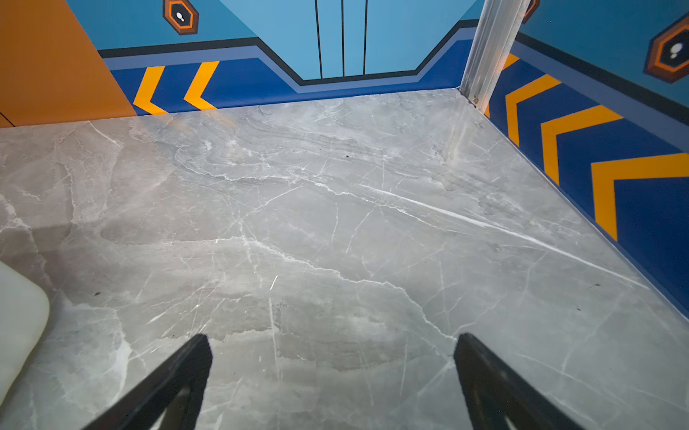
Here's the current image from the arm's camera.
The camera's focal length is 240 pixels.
- Quick check: how far is the spot at 464,361 from the spot at 198,87, in cm? Just the number.
= 45.5
- Can you tell how far the spot at 198,87 is from the camera, in cm? Just the number.
= 37.7
- Tell me if the spot at 265,161 is farther away than the spot at 528,320. True or false?
= True.
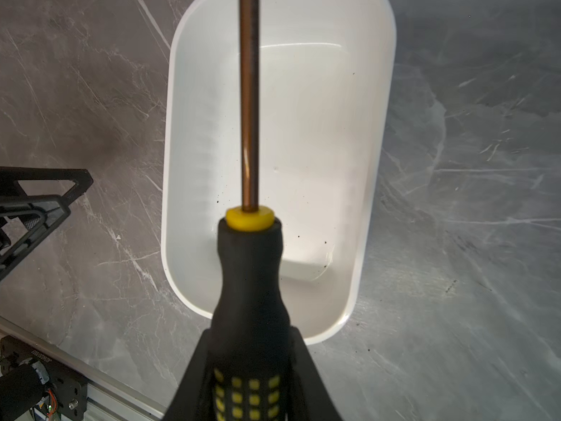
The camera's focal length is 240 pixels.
- Quick check: how far is the spot at 499,321 from the spot at 454,377, in cm? Just the number.
= 5.9
- Can you tell how far the spot at 110,28 is from the camera, in cm? Just the number.
= 27.3
- Tell me if the spot at 454,377 is farther away than the spot at 384,11. True or false?
= True.
